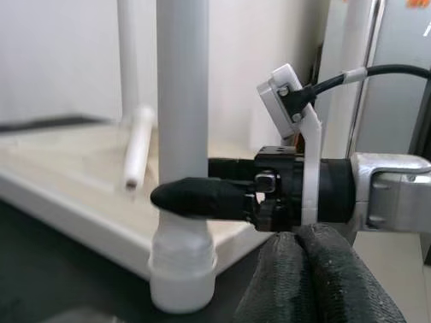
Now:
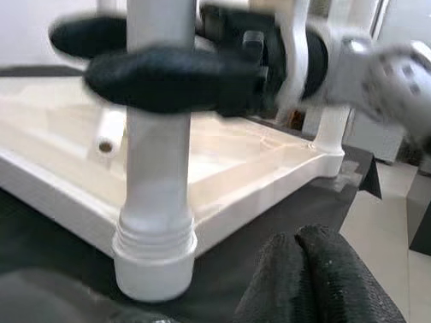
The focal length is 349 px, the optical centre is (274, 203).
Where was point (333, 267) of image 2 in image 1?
on the gripper
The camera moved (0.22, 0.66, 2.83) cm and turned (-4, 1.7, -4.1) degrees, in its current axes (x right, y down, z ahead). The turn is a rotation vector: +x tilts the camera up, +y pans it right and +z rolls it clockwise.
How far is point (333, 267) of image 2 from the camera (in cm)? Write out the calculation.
Match in image 1: it moves with the camera, so can't triangulate
Estimated depth ~ 7.1 cm
